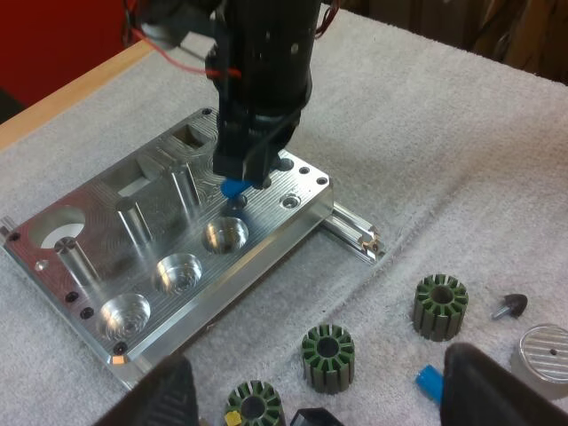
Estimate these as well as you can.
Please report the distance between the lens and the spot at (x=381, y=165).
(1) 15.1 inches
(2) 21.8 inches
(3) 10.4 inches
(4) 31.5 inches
2
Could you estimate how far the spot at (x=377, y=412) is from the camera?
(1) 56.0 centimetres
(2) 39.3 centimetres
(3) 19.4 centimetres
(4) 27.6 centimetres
2
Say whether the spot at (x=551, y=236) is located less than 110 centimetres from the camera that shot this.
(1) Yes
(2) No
1
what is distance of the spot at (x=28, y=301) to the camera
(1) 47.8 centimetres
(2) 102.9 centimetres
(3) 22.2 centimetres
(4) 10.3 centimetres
1
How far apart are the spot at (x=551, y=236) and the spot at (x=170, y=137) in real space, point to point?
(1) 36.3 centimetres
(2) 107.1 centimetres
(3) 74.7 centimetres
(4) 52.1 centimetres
1
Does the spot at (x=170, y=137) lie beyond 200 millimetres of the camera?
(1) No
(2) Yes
2
